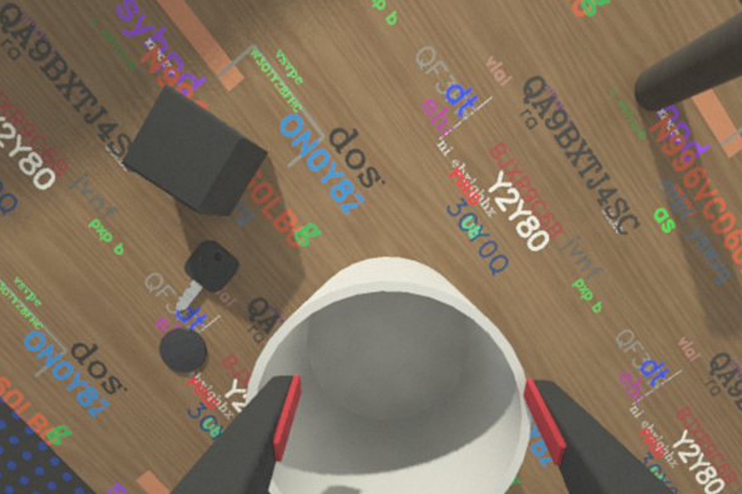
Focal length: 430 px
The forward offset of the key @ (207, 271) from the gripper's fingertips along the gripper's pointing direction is 9.4 centimeters.
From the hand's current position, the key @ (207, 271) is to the left.
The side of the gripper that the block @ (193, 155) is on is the left.
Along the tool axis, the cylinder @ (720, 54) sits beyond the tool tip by 6.7 centimeters.
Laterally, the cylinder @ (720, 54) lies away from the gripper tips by 11.3 centimeters right.
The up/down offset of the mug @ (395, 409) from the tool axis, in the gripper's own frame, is 7.1 centimeters down.
